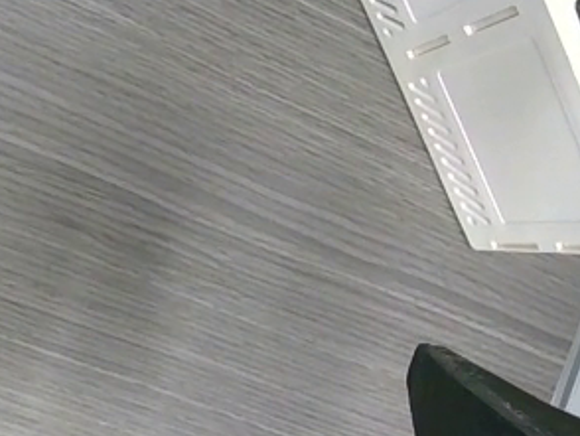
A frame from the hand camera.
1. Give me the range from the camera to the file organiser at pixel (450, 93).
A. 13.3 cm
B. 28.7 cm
B.
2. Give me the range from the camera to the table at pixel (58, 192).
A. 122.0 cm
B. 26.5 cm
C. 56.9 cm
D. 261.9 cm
B.
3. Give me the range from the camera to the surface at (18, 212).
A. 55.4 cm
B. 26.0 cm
B.
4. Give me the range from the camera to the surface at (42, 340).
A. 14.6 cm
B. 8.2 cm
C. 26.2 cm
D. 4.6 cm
C.
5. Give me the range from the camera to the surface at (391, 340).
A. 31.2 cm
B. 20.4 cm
A.
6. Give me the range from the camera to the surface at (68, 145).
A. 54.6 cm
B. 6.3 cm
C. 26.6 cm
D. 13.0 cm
C.
